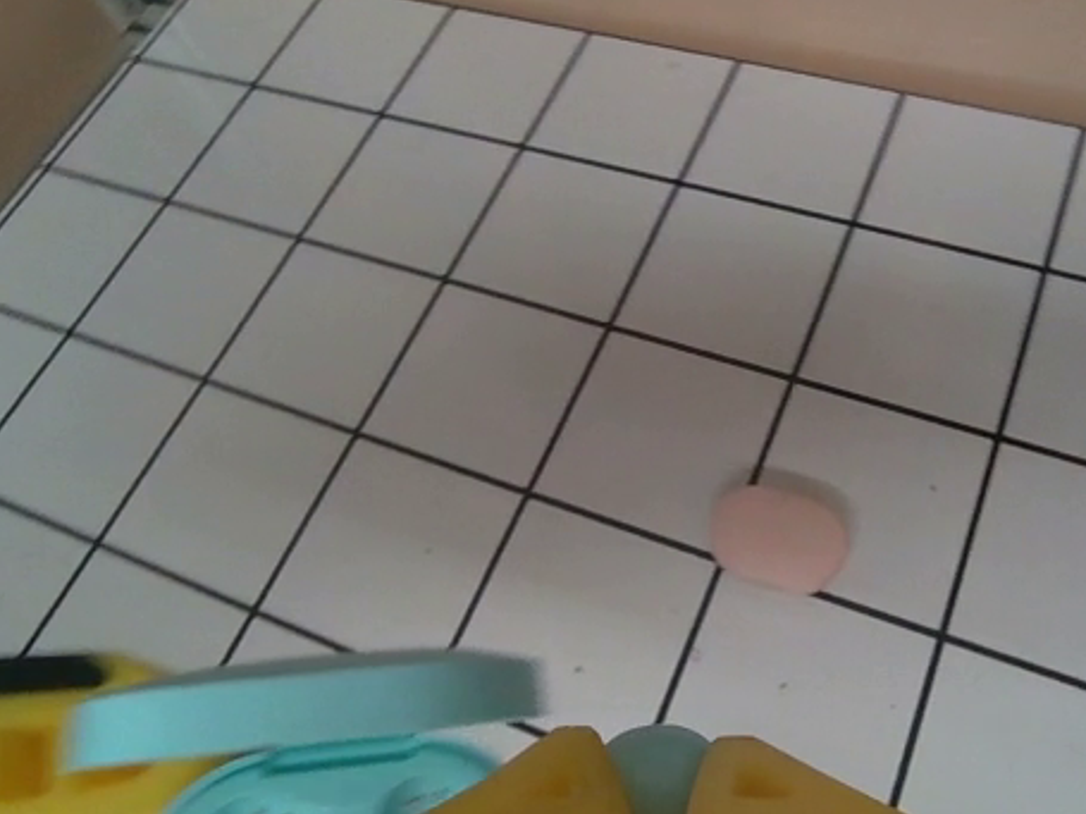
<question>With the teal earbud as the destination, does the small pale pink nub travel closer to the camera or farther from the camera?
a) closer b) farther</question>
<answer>a</answer>
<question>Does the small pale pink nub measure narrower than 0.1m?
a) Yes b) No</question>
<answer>a</answer>
